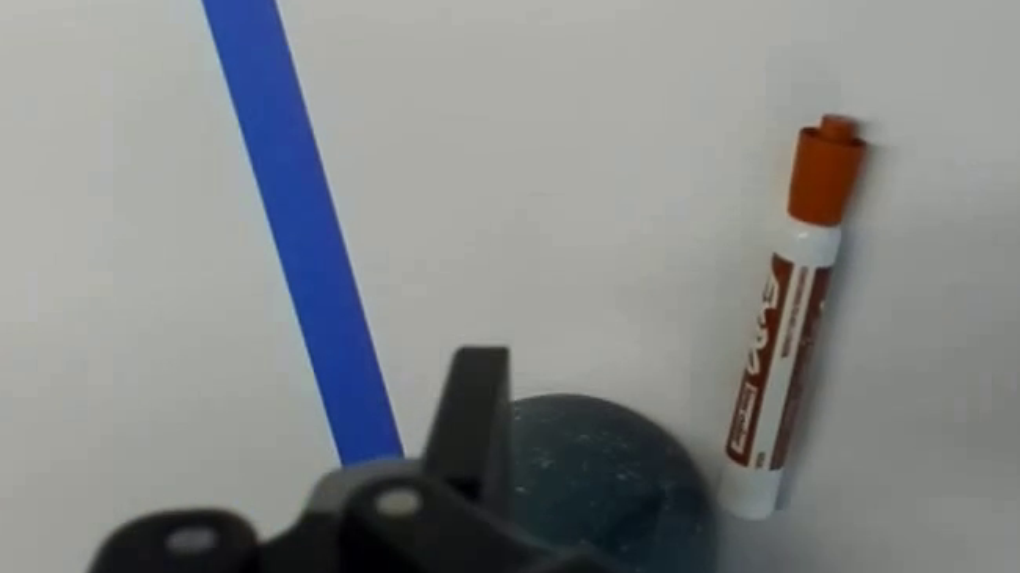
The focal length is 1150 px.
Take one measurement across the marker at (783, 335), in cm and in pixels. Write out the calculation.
Real span ≈ 12.4 cm
Edges: (738, 517), (838, 116)
Apparent span = √((838 - 738)² + (517 - 116)²) = 413 px
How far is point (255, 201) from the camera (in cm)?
36.9
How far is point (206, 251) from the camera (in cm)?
37.9
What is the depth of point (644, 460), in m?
0.348
